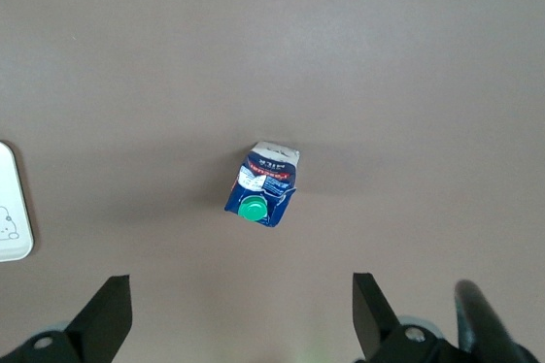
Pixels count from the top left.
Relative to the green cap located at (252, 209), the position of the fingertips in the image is lower.
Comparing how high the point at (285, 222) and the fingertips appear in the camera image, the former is higher.
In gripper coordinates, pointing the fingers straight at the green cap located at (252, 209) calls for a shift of 0.4 centimeters left and 5.7 centimeters down.
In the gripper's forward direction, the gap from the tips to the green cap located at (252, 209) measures 29.8 centimeters.
